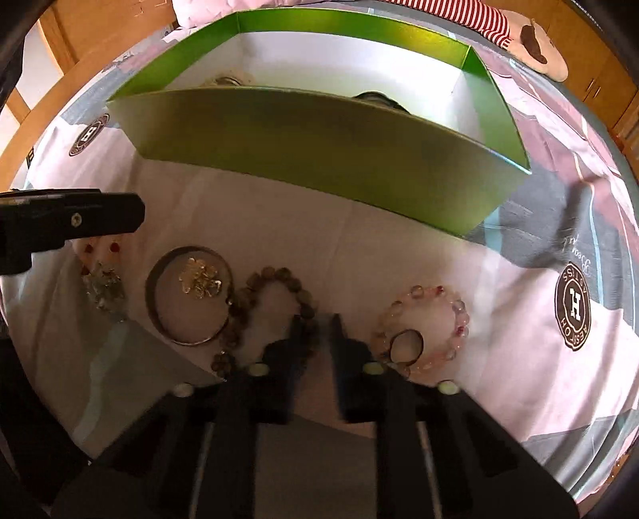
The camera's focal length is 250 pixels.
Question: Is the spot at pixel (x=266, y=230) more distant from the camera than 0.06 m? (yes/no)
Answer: yes

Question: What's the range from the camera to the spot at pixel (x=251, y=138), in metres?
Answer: approximately 0.122 m

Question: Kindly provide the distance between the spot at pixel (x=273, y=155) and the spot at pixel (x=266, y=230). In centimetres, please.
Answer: approximately 4.5 cm

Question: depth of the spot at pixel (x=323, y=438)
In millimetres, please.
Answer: approximately 103 mm

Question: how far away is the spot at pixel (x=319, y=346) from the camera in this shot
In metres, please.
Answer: approximately 0.121 m

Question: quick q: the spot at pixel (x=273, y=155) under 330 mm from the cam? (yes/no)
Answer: yes

